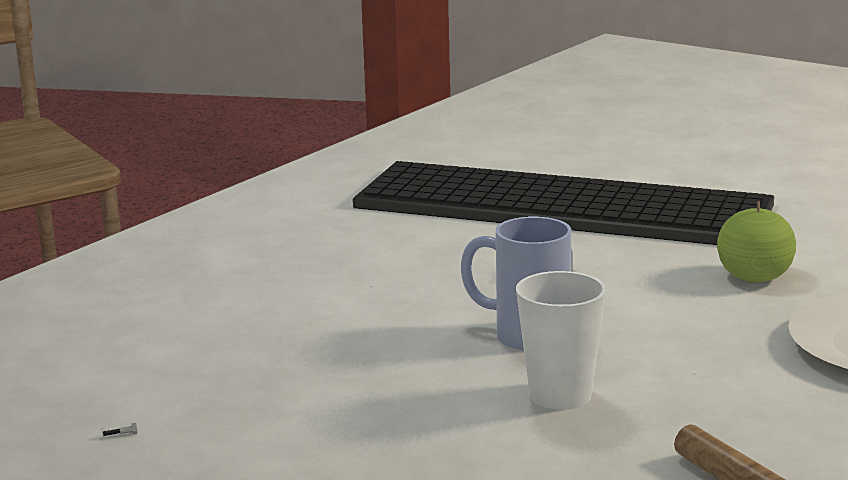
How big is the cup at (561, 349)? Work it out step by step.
Real size ≈ 11.3 cm
Edges: (561, 271), (561, 409)
Size in the image = 409 - 271 = 138 px
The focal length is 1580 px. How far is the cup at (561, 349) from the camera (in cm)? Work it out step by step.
Distance from the camera = focal length * real size / size in the image = 1580 * 11.3 / 138 = 129.4 cm
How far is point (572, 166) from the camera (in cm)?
183.8
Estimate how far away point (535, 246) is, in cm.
134.1
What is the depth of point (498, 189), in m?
1.720
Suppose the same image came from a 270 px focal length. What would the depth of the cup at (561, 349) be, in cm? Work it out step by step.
Distance from the camera = focal length * real size / size in the image = 270 * 11.3 / 138 = 22.1 cm
